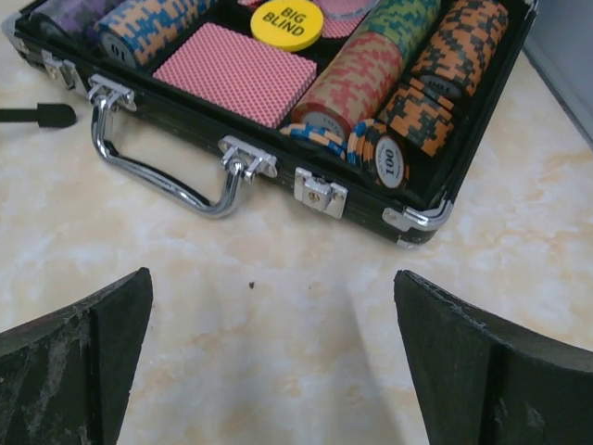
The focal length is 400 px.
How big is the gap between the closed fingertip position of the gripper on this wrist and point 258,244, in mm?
72

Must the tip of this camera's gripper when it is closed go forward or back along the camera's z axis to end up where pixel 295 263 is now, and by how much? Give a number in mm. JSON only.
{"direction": "forward", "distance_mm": 66}

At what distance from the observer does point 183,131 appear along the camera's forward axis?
22.9 centimetres

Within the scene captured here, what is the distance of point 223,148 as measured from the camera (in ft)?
0.70

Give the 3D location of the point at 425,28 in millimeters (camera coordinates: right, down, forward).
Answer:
(82, -123, 256)

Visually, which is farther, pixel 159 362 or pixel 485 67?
pixel 485 67

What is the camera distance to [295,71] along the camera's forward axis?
254 millimetres

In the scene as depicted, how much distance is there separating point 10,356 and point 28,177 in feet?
0.68

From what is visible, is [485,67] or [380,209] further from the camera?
[485,67]

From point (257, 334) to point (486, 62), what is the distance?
0.21 m

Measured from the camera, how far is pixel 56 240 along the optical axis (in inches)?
8.59

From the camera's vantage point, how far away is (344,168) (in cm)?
19.4

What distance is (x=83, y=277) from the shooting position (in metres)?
0.21

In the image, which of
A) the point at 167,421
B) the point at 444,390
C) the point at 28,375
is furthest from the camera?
the point at 167,421

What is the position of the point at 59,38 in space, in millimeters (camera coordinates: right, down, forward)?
(-147, -114, 243)

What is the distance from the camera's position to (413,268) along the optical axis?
0.703 feet

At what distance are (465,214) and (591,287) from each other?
0.236 feet

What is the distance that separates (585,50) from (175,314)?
340mm

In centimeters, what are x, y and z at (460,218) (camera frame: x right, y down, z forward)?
(9.3, -0.2, 23.0)

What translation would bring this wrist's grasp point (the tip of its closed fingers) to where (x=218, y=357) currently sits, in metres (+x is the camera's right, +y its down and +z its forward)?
(-0.029, 0.043, 0.041)

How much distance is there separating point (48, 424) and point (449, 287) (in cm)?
18.3

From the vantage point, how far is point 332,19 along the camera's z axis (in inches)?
11.14

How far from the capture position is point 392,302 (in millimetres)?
205

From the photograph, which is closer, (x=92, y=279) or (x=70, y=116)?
(x=92, y=279)

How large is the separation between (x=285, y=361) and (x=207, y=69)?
0.602ft

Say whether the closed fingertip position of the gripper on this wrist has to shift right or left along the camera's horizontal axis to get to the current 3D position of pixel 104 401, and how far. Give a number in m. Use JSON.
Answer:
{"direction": "left", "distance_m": 0.044}

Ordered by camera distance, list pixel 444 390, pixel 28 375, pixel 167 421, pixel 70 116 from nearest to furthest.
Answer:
pixel 28 375
pixel 444 390
pixel 167 421
pixel 70 116
